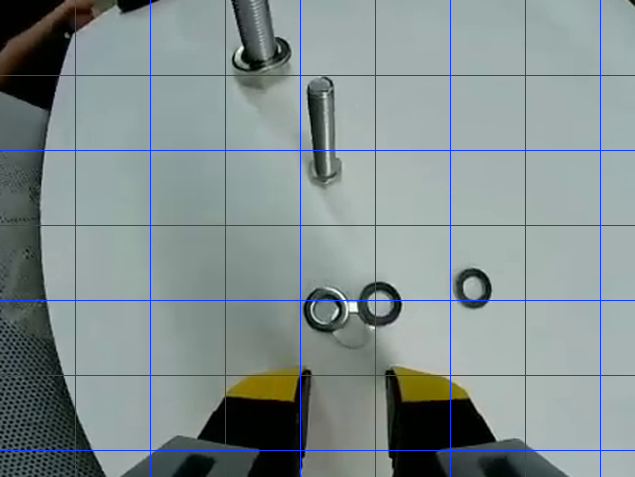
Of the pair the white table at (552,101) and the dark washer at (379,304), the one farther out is the white table.
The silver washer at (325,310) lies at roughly 14 centimetres from the camera.
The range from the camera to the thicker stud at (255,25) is 14 centimetres.
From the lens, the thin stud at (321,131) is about 12 centimetres away.
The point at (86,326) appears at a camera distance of 14 centimetres.
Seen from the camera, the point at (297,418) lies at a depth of 8 centimetres.
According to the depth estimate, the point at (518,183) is 15 centimetres from the camera.
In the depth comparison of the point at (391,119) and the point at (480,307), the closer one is the point at (480,307).
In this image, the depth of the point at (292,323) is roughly 14 centimetres.
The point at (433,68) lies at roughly 18 centimetres from the camera.
